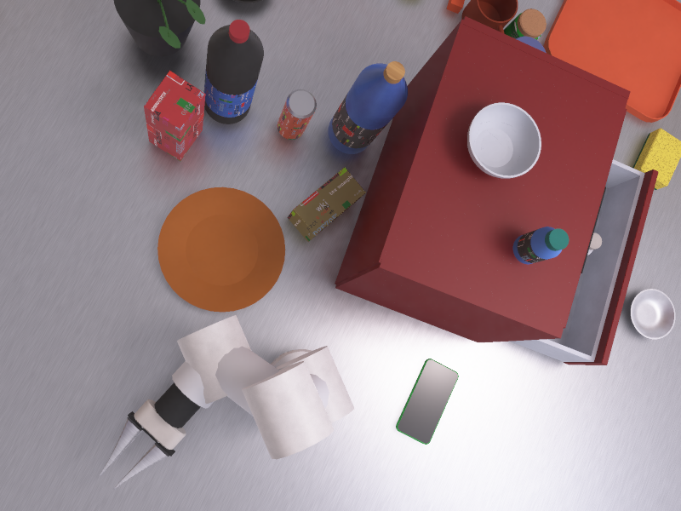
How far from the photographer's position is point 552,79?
3.807 ft

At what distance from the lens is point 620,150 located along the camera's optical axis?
1534 millimetres

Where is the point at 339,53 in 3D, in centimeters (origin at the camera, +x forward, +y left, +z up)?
(143.1, 0.3, 39.7)

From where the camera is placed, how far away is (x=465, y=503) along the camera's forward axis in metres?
1.360

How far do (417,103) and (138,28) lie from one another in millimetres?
486

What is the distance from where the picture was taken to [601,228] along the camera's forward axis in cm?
146.2

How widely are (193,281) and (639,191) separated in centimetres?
85.4

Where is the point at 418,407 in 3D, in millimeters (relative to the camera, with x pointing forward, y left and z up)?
(1358, -145, -283)

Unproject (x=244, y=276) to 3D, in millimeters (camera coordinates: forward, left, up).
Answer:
(1328, 175, -38)

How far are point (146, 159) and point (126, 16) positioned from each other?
0.248 meters

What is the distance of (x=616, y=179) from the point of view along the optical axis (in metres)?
1.443

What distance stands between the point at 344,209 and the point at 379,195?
7.8cm

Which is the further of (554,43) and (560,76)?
(554,43)

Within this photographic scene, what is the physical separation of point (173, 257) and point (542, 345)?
68.8 cm

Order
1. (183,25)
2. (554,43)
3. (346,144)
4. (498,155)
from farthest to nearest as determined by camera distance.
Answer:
(554,43)
(346,144)
(183,25)
(498,155)

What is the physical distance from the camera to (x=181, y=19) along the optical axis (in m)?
1.240

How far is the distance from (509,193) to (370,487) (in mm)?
594

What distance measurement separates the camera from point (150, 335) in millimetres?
1283

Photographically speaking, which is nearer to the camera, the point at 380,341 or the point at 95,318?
the point at 95,318

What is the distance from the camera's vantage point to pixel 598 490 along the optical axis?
1419mm

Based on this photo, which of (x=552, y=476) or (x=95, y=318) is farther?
(x=552, y=476)

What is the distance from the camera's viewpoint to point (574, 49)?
5.056 ft

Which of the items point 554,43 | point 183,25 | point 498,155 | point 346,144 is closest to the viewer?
point 498,155
